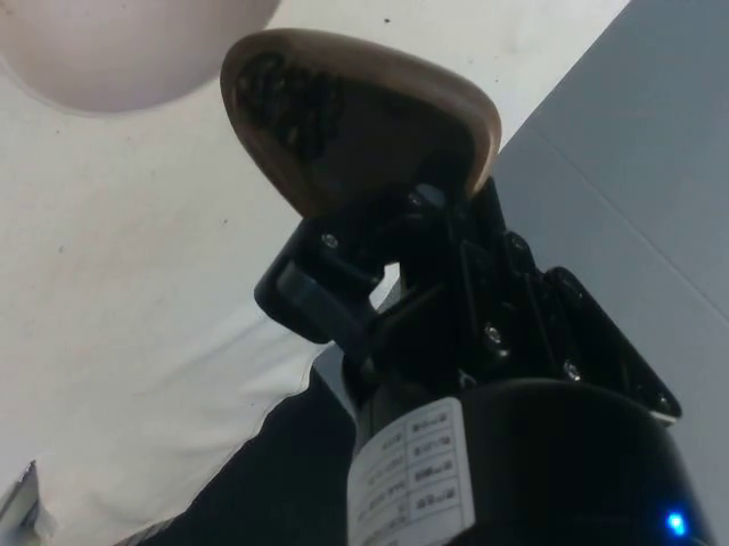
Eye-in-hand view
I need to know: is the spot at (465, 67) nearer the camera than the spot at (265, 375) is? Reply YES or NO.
YES
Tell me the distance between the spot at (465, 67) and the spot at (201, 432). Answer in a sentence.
The 3D distance between the spot at (465, 67) and the spot at (201, 432) comes to 57.3 centimeters.
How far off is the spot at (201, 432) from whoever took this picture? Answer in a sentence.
The z-distance from the camera to the spot at (201, 432) is 88.8 centimeters.
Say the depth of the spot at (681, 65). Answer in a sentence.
In camera coordinates, the spot at (681, 65) has a depth of 110.3 centimeters.
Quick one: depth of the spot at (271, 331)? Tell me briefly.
The spot at (271, 331) is at a depth of 76.0 centimeters.
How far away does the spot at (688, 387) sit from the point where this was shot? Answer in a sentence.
The spot at (688, 387) has a depth from the camera of 121.5 centimeters.
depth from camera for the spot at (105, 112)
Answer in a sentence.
The image puts the spot at (105, 112) at a depth of 26.3 centimeters.
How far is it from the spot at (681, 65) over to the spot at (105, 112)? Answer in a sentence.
The spot at (105, 112) lies at a distance from the spot at (681, 65) of about 106.7 centimeters.
